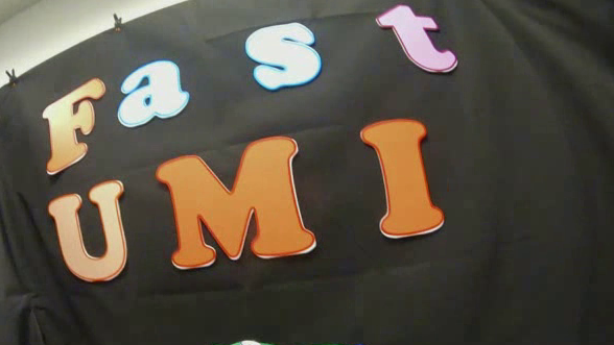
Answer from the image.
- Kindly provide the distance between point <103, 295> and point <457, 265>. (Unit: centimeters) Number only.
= 102.6
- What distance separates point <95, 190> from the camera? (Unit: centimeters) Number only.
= 90.5
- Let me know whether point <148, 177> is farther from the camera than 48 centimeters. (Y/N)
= Y.
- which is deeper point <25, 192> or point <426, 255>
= point <25, 192>
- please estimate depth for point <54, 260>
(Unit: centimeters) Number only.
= 88.9
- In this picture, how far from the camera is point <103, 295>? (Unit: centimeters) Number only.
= 84.6
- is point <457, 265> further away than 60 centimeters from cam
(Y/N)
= Y.
